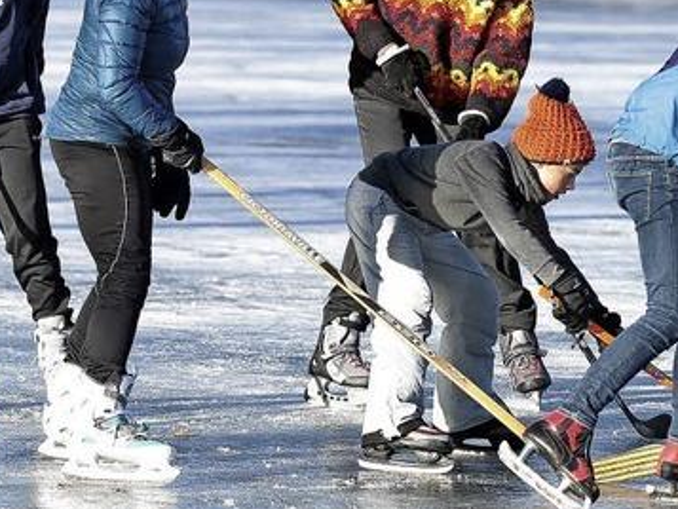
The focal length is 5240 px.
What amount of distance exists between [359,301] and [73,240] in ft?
24.6

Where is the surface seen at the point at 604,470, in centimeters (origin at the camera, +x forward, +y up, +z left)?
(1244, -51, -63)

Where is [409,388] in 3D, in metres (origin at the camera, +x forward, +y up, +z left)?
(13.10, -0.33, -0.18)

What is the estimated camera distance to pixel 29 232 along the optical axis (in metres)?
13.7

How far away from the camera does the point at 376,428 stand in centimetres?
1298

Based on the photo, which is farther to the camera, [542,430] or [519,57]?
[519,57]

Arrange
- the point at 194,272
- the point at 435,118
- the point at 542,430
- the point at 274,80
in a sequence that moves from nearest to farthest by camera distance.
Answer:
the point at 542,430
the point at 435,118
the point at 194,272
the point at 274,80

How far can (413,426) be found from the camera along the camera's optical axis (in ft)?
42.6

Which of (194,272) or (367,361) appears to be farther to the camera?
(194,272)

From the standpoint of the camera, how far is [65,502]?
38.4 ft

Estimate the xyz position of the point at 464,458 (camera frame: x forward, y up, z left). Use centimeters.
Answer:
(1322, -51, -32)

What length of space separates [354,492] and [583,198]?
1124 centimetres

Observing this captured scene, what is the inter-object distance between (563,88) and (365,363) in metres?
2.81

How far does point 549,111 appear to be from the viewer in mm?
11927

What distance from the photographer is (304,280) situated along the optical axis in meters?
18.3

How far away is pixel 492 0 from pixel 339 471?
99.9 inches

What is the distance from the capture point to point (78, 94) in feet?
41.5

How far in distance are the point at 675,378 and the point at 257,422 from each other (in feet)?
5.08

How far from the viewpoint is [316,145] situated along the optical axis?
88.3 feet

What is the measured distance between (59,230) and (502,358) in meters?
5.82

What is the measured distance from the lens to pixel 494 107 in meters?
14.7

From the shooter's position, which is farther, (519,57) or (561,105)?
(519,57)

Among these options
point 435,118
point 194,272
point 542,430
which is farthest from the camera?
point 194,272
